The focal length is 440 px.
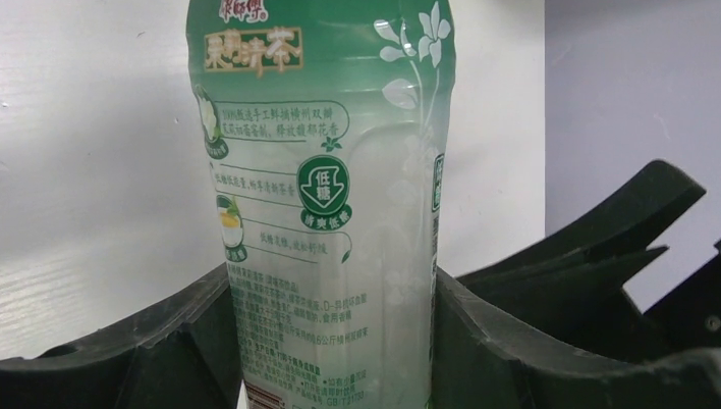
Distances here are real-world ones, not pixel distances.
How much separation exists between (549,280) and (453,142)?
0.278 metres

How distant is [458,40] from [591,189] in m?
0.333

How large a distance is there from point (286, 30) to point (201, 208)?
20.3cm

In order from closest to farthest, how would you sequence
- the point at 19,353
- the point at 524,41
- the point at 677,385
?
the point at 677,385 < the point at 19,353 < the point at 524,41

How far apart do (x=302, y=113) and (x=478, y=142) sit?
41.5cm

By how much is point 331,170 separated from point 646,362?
161 mm

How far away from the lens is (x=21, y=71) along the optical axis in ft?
0.645

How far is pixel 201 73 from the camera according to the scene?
0.297ft

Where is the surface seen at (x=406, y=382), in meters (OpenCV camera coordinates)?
(0.012, 0.046, 0.113)

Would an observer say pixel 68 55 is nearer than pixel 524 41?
Yes

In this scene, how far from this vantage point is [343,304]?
0.322ft

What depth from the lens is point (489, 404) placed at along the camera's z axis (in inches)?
2.78

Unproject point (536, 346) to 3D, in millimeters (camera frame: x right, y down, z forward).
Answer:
(30, 25, 76)

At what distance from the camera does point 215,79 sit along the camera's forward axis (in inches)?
3.50

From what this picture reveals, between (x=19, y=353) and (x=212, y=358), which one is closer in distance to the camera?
(x=212, y=358)

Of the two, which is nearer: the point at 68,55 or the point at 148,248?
the point at 68,55

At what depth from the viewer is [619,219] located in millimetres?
181

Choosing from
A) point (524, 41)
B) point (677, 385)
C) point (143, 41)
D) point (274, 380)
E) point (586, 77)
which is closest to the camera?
point (677, 385)

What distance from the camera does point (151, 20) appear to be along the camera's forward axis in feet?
0.766

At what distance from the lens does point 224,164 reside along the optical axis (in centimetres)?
9.6

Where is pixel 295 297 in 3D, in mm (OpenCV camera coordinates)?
(-15, 21, 100)

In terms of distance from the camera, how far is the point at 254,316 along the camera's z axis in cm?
10.9

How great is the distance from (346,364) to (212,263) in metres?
0.190
